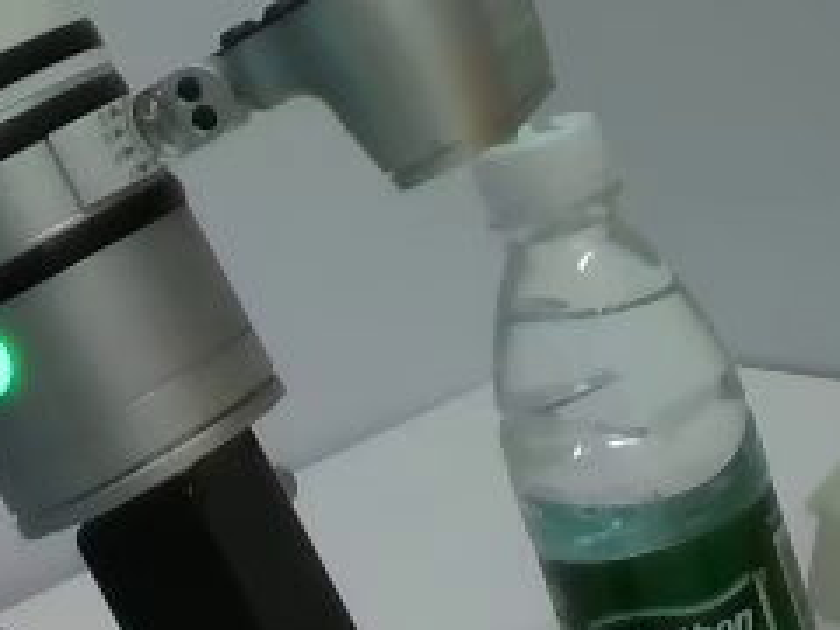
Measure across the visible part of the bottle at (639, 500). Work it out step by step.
True size ≈ 5.8 cm
Edges: (529, 535), (766, 461)
Size in pixels = √((766 - 529)² + (535 - 461)²) = 248 px
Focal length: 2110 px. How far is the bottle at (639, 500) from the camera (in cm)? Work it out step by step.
Depth = focal length × true size / size in pixels = 2110 × 5.8 / 248 = 49.3 cm
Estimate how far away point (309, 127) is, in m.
0.958
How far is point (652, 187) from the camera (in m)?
0.908
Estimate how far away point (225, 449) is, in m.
0.409
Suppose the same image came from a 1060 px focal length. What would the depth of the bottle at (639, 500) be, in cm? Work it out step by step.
Depth = focal length × true size / size in pixels = 1060 × 5.8 / 248 = 24.8 cm
